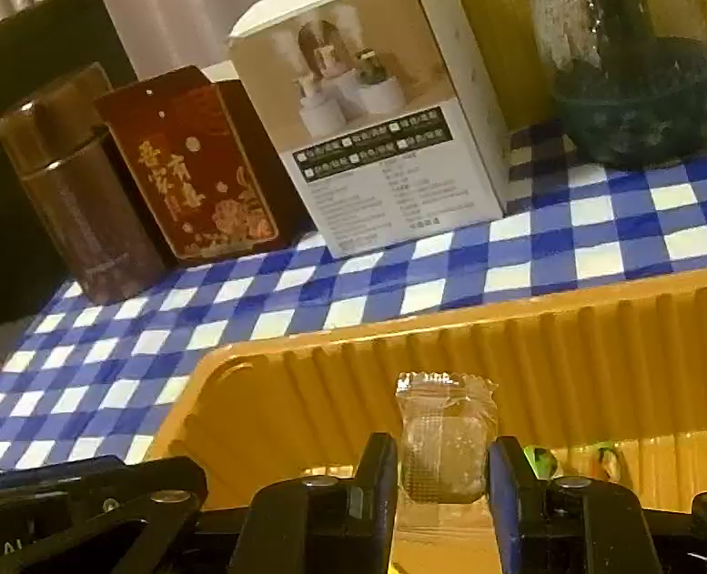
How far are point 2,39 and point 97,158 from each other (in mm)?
349

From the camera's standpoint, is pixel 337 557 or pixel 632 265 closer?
pixel 337 557

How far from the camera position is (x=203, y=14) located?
139.9 cm

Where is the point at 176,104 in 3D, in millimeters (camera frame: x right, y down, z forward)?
(-135, -136, 490)

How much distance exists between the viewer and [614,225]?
1.304ft

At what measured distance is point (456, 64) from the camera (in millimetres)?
422

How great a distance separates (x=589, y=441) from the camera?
0.892ft

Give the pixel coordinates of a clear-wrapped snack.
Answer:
(440, 434)

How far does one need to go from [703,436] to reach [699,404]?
0.015 metres

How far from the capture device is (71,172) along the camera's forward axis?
1.741 ft

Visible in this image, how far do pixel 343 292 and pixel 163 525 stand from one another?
0.374m

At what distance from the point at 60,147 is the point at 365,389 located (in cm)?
37.6

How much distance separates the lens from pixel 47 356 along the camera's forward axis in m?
0.556

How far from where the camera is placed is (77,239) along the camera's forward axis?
22.01 inches

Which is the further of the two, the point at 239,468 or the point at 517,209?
the point at 517,209

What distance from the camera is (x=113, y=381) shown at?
477 mm

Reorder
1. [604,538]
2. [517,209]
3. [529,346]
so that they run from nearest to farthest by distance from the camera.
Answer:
1. [604,538]
2. [529,346]
3. [517,209]

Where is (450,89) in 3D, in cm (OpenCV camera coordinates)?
(5.9, -12.3, 40.8)
